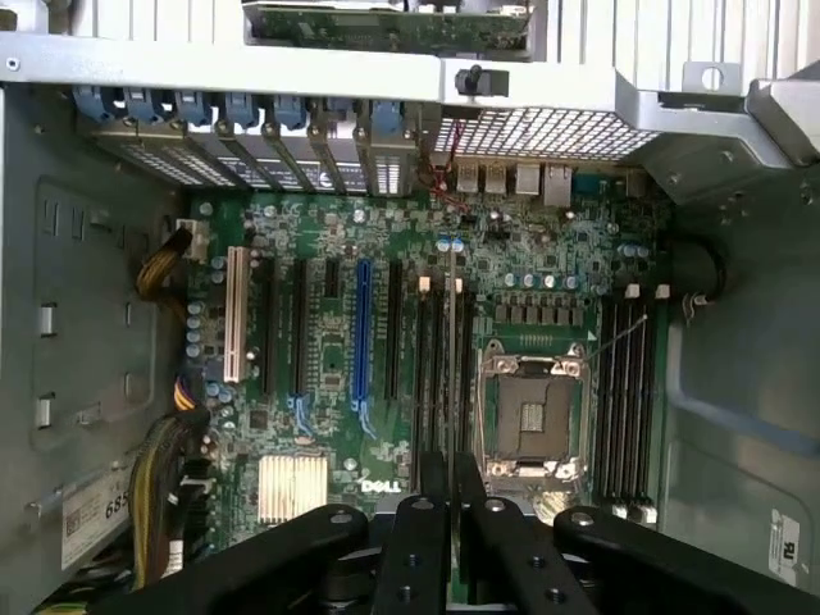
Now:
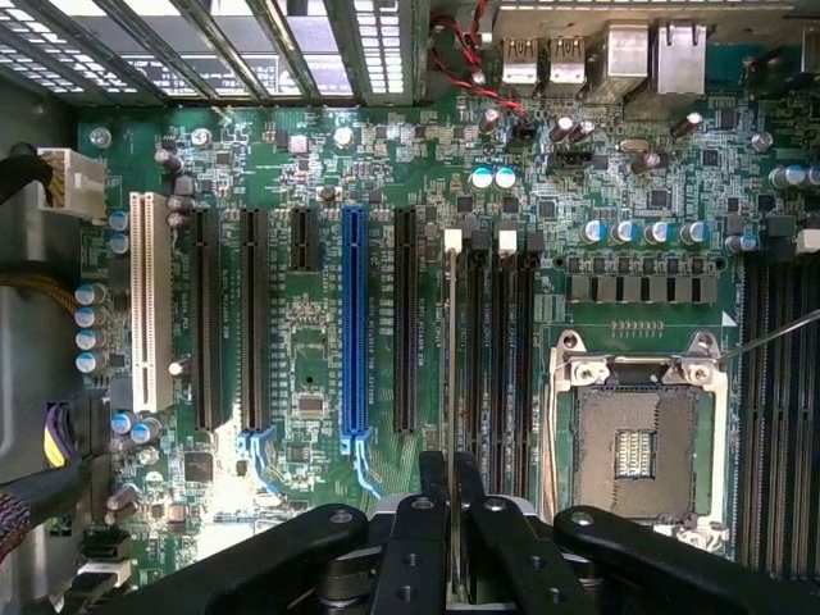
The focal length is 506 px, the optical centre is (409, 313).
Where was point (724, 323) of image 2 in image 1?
[589, 338]
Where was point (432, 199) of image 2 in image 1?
[412, 255]
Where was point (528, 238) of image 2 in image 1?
[469, 284]
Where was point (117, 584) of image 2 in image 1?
[205, 492]
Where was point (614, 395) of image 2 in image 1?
[520, 380]
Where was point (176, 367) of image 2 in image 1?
[250, 354]
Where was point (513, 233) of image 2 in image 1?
[460, 281]
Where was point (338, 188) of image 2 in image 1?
[354, 247]
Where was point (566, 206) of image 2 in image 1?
[495, 263]
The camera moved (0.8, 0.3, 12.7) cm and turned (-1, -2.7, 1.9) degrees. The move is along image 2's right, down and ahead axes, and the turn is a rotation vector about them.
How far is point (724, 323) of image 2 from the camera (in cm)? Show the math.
Match in image 1: (589, 338)
Lens distortion: small
Corrected for the turn = (589, 338) rotated by (1, 2.7, -1.9) degrees = (617, 323)
Shift in x = 617 − 724 = -107 px
Pixels from centre = 617 − 409 = 208 px
Depth = (focal length × move right − pixels from centre × move ahead) ÷ shift = (506 × 0.8 − 208 × 12.7) ÷ (-107) = (404.8 − 2641.6) ÷ (-107) = -2236.8 ÷ (-107) = 20.9 cm
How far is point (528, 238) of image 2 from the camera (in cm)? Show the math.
Match in image 1: (469, 284)
Lens distortion: small
Corrected for the turn = (469, 284) rotated by (1, 2.7, -1.9) degrees = (492, 273)
Shift in x = 492 − 528 = -36 px
Pixels from centre = 492 − 409 = 83 px
Depth = (focal length × move right − pixels from centre × move ahead) ÷ shift = (506 × 0.8 − 83 × 12.7) ÷ (-36) = (404.8 − 1054.1) ÷ (-36) = -649.3 ÷ (-36) = 18.0 cm
